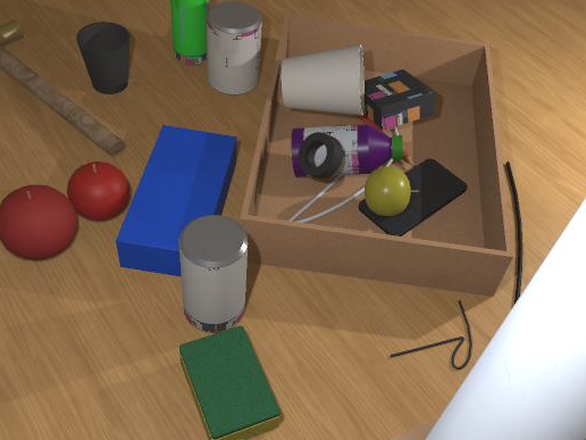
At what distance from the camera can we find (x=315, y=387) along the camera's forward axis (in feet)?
2.373

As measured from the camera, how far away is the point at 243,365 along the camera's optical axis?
696mm

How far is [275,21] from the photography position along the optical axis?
45.20 inches

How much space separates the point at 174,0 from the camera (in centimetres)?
97.7

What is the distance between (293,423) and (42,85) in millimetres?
569

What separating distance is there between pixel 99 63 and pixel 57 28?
0.188 m

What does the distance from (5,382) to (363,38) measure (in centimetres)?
66.4

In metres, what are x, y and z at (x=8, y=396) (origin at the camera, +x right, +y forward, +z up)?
(-0.275, 0.693, -0.171)

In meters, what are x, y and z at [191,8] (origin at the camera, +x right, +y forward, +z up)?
(-0.139, 0.978, 0.289)

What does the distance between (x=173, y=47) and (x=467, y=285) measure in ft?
1.829

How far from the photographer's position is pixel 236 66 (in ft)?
3.200

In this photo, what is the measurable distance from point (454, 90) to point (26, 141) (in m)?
0.610

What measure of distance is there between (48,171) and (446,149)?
1.723ft

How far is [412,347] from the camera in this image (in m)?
0.763

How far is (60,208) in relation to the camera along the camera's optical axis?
0.768m

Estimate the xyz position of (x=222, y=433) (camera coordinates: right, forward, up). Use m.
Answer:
(-0.065, 0.649, -0.196)

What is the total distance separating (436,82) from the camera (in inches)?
42.23

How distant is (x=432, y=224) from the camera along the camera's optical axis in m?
0.880
